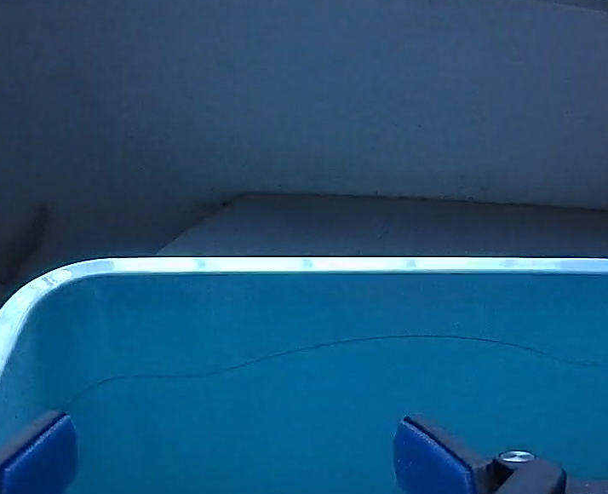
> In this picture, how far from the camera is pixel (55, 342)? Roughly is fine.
Approximately 22 cm.
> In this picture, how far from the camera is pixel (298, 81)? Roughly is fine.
Approximately 59 cm.
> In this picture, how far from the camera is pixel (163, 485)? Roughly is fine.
Approximately 28 cm.
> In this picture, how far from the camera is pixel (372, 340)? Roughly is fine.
Approximately 26 cm.
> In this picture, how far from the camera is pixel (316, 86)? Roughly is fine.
Approximately 60 cm.
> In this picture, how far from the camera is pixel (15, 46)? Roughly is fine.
Approximately 56 cm.
